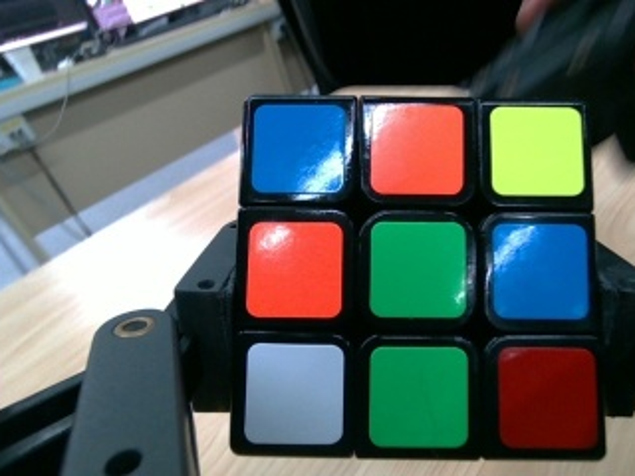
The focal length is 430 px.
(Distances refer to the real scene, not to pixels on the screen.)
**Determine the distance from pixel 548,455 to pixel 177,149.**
1.75 metres

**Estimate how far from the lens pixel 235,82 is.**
1.78 metres

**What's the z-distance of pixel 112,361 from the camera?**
0.07 metres

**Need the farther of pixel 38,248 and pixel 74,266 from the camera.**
pixel 38,248

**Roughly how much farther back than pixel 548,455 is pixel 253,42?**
1.73 metres

